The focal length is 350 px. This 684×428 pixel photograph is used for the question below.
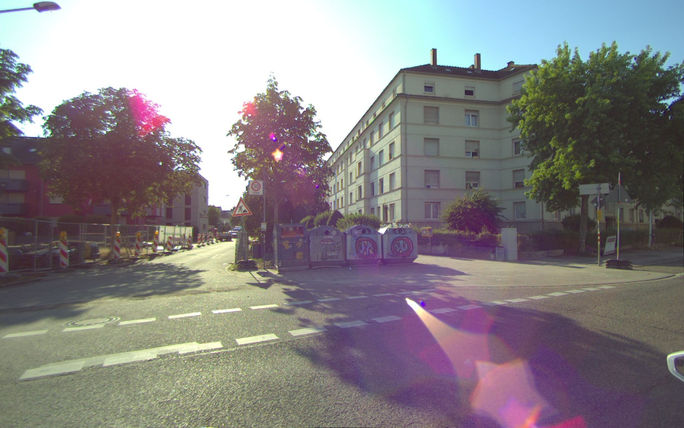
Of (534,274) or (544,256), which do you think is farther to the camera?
(544,256)

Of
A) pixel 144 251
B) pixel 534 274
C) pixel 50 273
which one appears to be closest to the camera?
pixel 534 274

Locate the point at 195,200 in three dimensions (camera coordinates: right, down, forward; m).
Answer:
(-30.26, -3.11, 70.90)

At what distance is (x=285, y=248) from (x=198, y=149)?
15.2m

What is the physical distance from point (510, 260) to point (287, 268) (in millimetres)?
9232

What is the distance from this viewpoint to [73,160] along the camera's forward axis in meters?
19.9

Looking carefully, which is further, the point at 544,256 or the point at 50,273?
the point at 544,256

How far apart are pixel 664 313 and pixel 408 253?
9105 millimetres

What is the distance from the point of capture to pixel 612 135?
16733 millimetres

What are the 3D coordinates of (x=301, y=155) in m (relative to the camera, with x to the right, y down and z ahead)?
(-1.99, -2.71, 16.17)

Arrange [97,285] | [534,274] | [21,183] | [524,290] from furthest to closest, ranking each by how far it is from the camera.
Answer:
[21,183], [534,274], [97,285], [524,290]

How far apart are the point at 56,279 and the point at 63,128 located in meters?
13.1

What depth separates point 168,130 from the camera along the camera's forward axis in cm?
2522

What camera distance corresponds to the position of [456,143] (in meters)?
34.8

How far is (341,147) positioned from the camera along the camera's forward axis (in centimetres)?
6207

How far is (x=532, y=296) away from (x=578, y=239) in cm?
1549

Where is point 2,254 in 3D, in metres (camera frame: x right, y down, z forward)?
(-10.98, 1.17, 11.27)

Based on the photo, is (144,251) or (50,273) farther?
(144,251)

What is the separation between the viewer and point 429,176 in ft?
112

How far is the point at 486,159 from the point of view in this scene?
3538cm

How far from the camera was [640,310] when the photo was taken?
6186 mm

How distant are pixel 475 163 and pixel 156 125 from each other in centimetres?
2831

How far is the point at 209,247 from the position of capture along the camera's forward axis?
93.9ft
